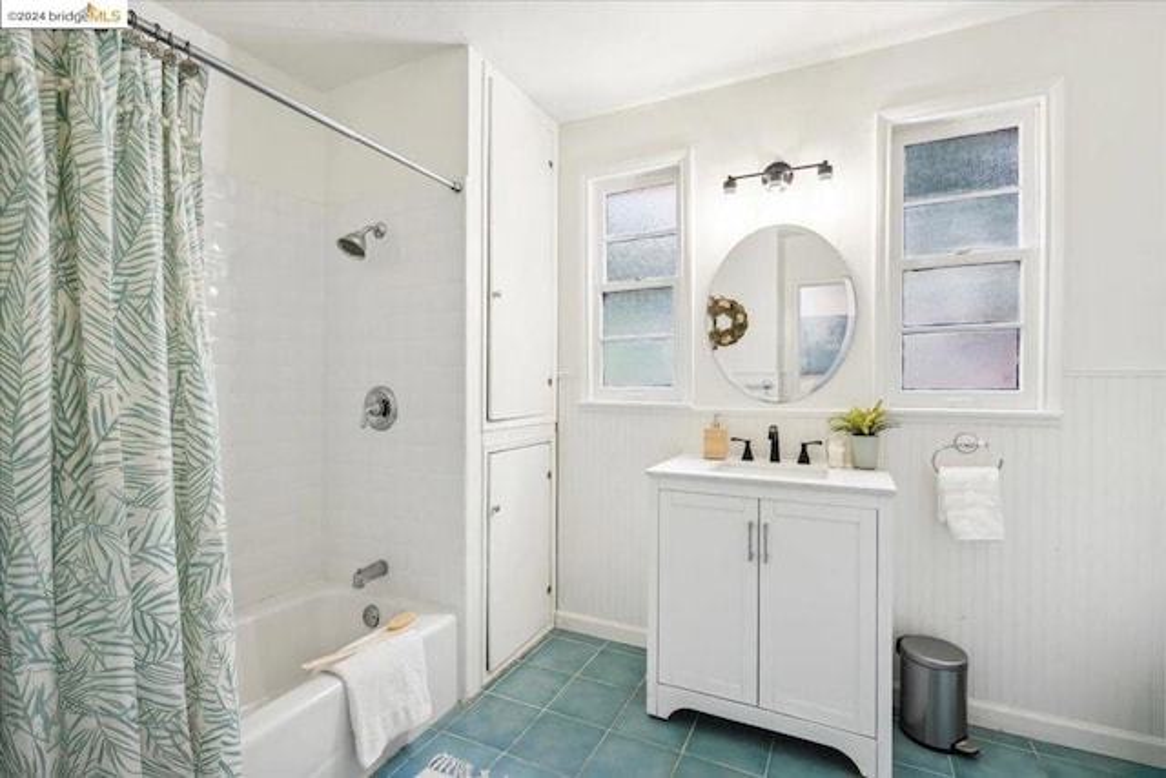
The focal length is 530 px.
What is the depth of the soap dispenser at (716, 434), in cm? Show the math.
Edge pixels: (716, 413), (716, 460)
Real size ≈ 20.1 cm
Size in the image = 460 - 413 = 47 px
Depth = focal length × real size / size in the image = 530 × 20.1 / 47 = 226.7 cm
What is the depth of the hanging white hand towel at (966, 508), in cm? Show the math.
Edge pixels: (970, 466), (970, 540)
Real size ≈ 26.2 cm
Size in the image = 540 - 466 = 74 px
Depth = focal length × real size / size in the image = 530 × 26.2 / 74 = 187.6 cm
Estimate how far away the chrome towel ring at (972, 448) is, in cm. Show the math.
Edge pixels: (930, 462), (1004, 459)
Real size ≈ 27.5 cm
Size in the image = √((1004 - 930)² + (462 - 459)²) = 74 px
Depth = focal length × real size / size in the image = 530 × 27.5 / 74 = 197.0 cm
